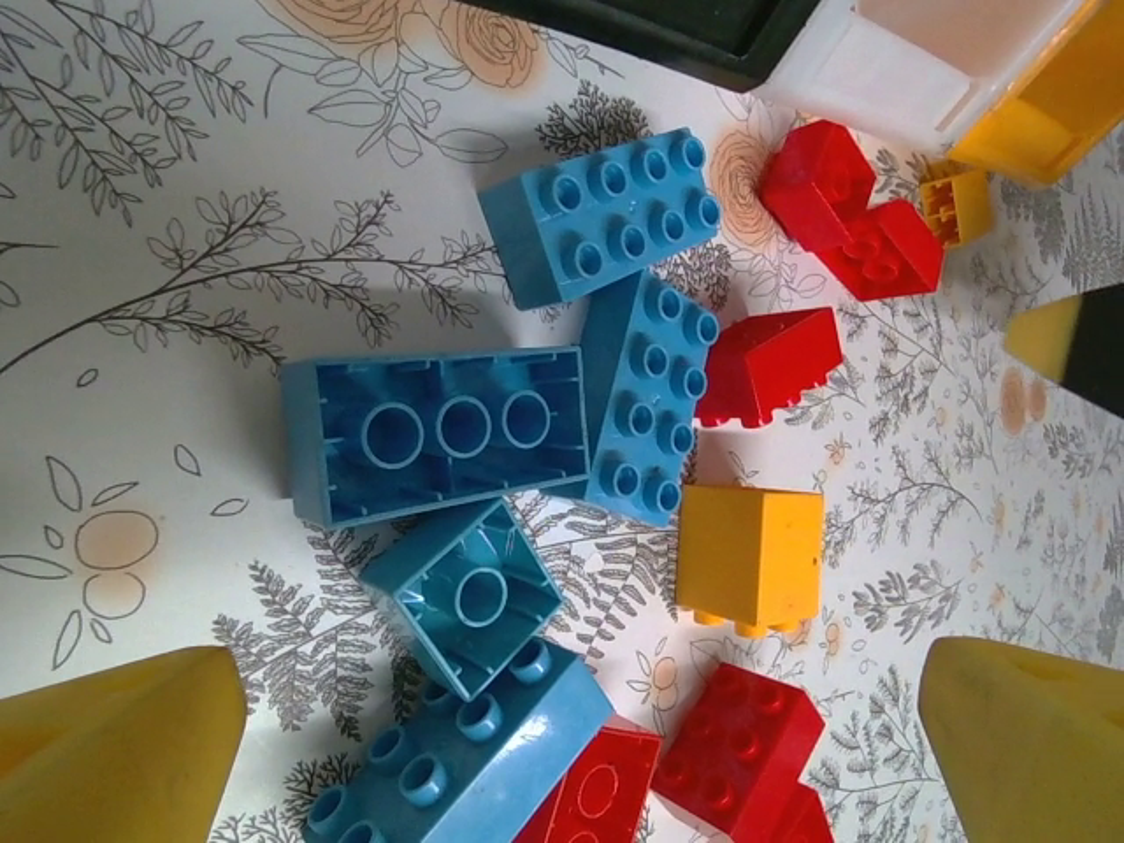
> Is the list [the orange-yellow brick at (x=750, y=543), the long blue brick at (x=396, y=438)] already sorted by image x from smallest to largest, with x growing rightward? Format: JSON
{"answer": "no"}
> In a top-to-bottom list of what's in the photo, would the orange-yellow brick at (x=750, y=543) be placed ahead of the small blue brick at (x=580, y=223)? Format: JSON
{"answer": "no"}
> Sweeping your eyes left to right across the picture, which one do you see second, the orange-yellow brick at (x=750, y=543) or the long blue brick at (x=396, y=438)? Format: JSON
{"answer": "the orange-yellow brick"}
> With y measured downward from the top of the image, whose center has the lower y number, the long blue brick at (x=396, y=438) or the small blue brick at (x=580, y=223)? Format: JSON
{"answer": "the small blue brick"}
